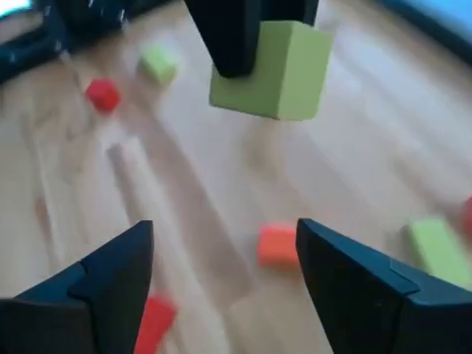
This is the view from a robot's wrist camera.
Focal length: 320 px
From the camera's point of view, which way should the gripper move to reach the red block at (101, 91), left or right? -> left
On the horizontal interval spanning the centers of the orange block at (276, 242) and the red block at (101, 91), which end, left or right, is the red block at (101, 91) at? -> left
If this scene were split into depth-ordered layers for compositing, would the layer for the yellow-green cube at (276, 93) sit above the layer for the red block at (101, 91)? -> yes
